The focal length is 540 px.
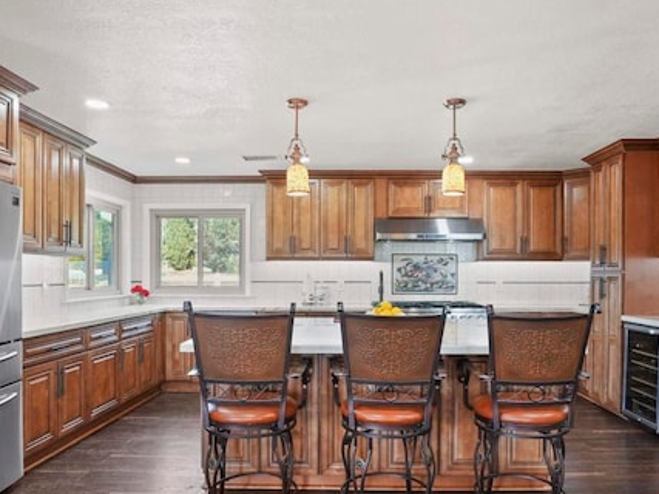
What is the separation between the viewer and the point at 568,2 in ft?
7.35

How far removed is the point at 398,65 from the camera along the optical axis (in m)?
2.93

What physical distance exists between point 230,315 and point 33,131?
8.53 feet

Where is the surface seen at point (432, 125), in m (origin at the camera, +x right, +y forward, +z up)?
(0.79, 4.11, 0.91)

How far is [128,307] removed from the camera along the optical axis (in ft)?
18.5

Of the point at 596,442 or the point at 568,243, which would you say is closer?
the point at 596,442

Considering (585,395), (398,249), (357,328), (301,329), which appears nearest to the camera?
(357,328)

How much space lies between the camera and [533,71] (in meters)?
2.99

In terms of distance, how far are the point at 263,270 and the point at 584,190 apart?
144 inches

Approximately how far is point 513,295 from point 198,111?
164 inches

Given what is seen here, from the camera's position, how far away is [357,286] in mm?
6282

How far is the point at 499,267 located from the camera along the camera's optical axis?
624 centimetres

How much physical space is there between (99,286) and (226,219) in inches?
62.3

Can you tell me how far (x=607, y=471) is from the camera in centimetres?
327

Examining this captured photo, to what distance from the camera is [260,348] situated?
2.39 m

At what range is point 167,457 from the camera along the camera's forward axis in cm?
360

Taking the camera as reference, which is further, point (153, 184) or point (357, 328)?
point (153, 184)

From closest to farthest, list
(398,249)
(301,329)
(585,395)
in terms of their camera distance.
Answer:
(301,329), (585,395), (398,249)

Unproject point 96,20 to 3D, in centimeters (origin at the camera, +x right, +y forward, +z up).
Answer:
(-104, 248, 100)

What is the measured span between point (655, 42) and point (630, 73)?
16.3 inches

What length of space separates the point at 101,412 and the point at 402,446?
2.57 metres

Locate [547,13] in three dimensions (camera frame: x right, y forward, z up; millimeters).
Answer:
(935, 2330, 999)

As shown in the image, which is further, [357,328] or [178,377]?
[178,377]
